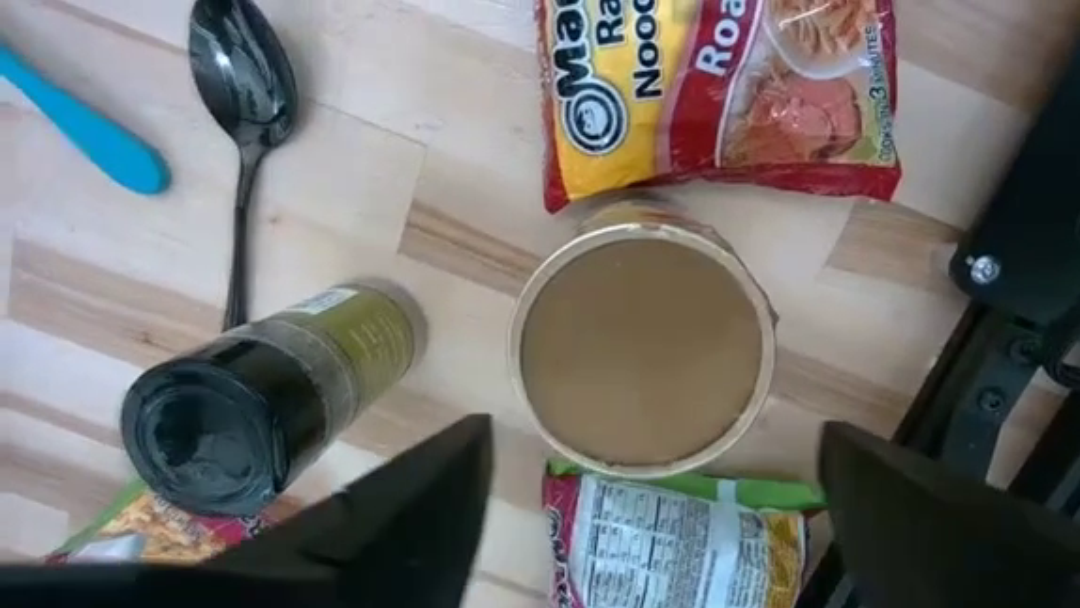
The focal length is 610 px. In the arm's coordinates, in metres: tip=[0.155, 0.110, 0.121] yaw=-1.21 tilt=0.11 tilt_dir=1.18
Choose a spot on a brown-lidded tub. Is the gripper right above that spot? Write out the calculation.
Brown-lidded tub: pixel (644, 356)
Spot straight below the gripper: (660, 387)
Error right in the image ≈ -0.004 m
Error up in the image ≈ 0.007 m
Image right, in the arm's axes = (cos(yaw), sin(yaw)) = (cos(-1.21), sin(-1.21)) = (0.353, -0.936)
Image up, in the arm's axes = (-sin(yaw), cos(yaw)) = (0.936, 0.353)
Move = error right · image right + error up · image up = -0.004 · (0.353, -0.936) + 0.007 · (0.936, 0.353) = (0.005, 0.006) m
Target = tip + move = (0.155, 0.110) + (0.005, 0.006) = (0.160, 0.116) m
Length of the move = √(0.005² + 0.006²) = 0.008 m
Lined up (within 0.02 m)? 0.008 < 0.02, so yes
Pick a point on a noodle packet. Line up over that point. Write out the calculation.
Noodle packet: pixel (725, 93)
Spot straight below the gripper: (660, 387)
Error right in the image ≈ 0.018 m
Error up in the image ≈ 0.068 m
Image right, in the arm's axes = (cos(yaw), sin(yaw)) = (cos(-1.21), sin(-1.21)) = (0.353, -0.936)
Image up, in the arm's axes = (-sin(yaw), cos(yaw)) = (0.936, 0.353)
Move = error right · image right + error up · image up = 0.018 · (0.353, -0.936) + 0.068 · (0.936, 0.353) = (0.070, 0.007) m
Target = tip + move = (0.155, 0.110) + (0.070, 0.007) = (0.225, 0.117) m
Length of the move = √(0.070² + 0.007²) = 0.070 m
Lined up to begin with (within 0.02 m)? 0.070 ≥ 0.02, so no
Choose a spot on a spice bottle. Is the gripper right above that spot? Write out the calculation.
Spice bottle: pixel (254, 401)
Spot straight below the gripper: (660, 387)
Error right in the image ≈ -0.099 m
Error up in the image ≈ -0.008 m
Image right, in the arm's axes = (cos(yaw), sin(yaw)) = (cos(-1.21), sin(-1.21)) = (0.353, -0.936)
Image up, in the arm's axes = (-sin(yaw), cos(yaw)) = (0.936, 0.353)
Move = error right · image right + error up · image up = -0.099 · (0.353, -0.936) + (-0.008) · (0.936, 0.353) = (-0.042, 0.090) m
Target = tip + move = (0.155, 0.110) + (-0.042, 0.090) = (0.113, 0.200) m
Length of the move = √((-0.042)² + 0.090²) = 0.099 m
Lined up (within 0.02 m)? 0.099 ≥ 0.02, so no
